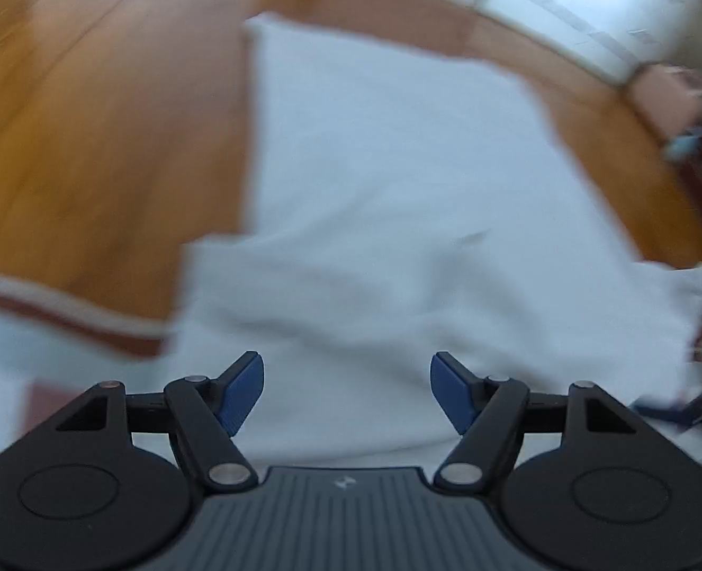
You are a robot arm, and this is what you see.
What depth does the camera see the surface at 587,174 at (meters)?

0.497

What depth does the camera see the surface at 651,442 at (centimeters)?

6.2

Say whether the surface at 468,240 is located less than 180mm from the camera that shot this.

No

